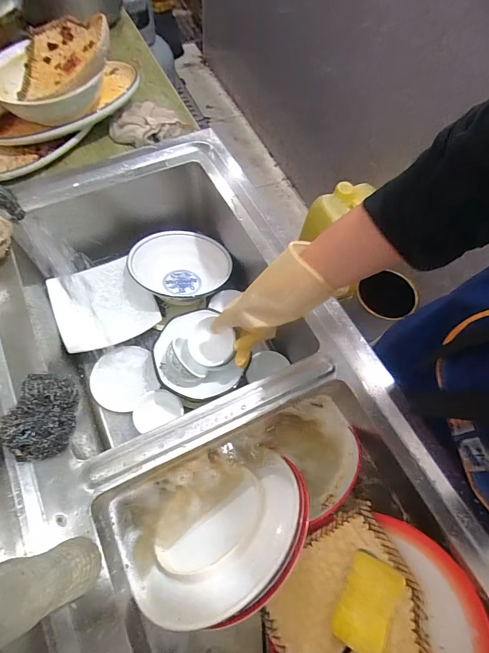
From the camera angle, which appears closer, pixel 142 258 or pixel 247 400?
pixel 247 400

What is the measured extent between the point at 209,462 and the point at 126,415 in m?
0.237

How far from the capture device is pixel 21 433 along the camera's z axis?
40.4 cm

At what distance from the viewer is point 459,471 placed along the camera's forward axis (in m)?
0.467

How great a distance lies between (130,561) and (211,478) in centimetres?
16.3

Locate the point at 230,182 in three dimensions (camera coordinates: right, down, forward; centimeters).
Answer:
(-3.2, -29.4, 72.0)

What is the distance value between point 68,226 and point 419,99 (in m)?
1.171

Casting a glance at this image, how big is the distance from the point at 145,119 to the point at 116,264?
14.60 inches

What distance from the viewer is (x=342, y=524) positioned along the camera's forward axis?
46.0 cm

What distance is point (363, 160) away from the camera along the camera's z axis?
1577 mm

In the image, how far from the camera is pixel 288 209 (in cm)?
191.8

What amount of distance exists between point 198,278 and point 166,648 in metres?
0.696

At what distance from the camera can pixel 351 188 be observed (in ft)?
4.389

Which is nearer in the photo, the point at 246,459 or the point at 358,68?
the point at 246,459

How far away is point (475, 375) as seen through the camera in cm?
38.7

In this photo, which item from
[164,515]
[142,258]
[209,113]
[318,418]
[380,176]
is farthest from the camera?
[209,113]

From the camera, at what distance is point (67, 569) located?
0.292 m

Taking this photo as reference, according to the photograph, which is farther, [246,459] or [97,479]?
[246,459]

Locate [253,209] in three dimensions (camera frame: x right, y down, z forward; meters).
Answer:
(0.015, -0.231, 0.699)

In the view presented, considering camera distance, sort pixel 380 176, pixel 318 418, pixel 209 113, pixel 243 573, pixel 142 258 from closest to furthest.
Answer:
pixel 243 573
pixel 318 418
pixel 142 258
pixel 380 176
pixel 209 113

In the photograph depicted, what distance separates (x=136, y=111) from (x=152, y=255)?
0.370 meters

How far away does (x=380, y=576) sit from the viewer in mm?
425

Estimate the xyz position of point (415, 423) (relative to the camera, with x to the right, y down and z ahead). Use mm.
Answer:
(250, 145, 496)
